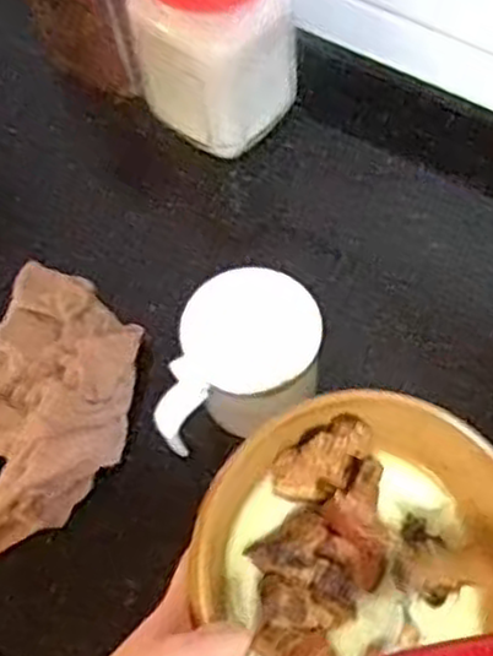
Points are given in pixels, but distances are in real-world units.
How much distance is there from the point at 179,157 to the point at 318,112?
13.5cm

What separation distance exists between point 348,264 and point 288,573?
386 millimetres

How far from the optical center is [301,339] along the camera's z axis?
24.64 inches

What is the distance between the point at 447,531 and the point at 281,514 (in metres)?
0.12

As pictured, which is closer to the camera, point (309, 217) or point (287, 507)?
point (287, 507)

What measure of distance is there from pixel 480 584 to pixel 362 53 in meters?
0.46

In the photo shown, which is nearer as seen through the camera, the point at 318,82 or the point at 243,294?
the point at 243,294

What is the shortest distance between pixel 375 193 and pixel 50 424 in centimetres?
36.2

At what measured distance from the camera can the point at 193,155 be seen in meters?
0.84

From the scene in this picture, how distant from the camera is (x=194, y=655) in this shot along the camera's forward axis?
1.536 ft

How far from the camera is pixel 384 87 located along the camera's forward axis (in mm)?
800

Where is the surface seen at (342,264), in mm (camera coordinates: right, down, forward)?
(92, -60, 848)

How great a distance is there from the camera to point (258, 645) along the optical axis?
0.52 m

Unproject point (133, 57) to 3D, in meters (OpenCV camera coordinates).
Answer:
(-0.096, -0.234, 0.815)

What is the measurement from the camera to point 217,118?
30.96 inches

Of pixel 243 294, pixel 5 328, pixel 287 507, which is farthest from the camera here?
pixel 5 328

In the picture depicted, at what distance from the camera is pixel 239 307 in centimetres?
63.8

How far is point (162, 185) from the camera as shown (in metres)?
0.87

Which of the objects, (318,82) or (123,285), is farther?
(123,285)

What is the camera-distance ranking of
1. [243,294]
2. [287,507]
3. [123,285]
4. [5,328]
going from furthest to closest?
[123,285] → [5,328] → [243,294] → [287,507]

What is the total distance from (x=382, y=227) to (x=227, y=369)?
11.20 inches

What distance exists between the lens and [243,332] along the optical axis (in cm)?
63.1

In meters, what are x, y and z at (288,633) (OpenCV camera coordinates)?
(0.025, 0.180, 0.516)
